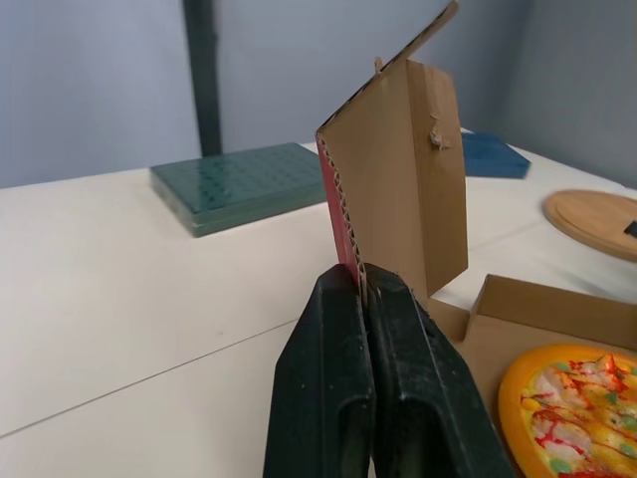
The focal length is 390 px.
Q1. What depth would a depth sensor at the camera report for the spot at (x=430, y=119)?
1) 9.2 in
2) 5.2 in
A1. 1

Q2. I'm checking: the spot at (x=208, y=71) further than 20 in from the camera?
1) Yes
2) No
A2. 1

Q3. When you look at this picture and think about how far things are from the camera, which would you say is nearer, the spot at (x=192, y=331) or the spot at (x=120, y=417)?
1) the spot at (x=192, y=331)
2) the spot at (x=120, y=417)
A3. 2

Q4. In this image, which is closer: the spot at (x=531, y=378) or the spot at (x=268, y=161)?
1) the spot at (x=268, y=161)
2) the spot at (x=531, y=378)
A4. 2

